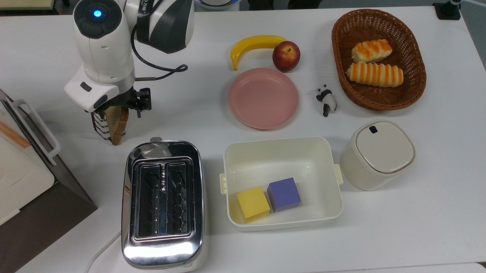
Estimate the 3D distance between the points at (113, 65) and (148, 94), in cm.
18.8
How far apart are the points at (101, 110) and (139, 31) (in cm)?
25.3
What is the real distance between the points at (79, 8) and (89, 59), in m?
0.078
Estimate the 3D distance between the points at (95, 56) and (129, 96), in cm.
17.1
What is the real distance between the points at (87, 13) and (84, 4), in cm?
1.5
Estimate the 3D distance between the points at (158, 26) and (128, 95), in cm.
17.9
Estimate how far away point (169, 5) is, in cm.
58.0
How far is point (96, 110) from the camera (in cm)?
76.2
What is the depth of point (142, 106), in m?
0.789
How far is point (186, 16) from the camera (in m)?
0.589
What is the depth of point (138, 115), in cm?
81.7
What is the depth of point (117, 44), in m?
0.529
